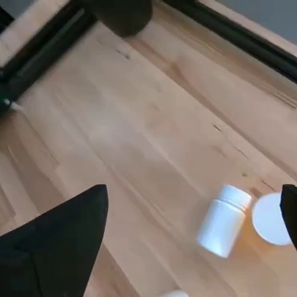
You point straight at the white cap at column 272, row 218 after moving 77 mm right and 85 mm down.
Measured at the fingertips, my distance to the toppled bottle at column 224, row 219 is 179 mm.
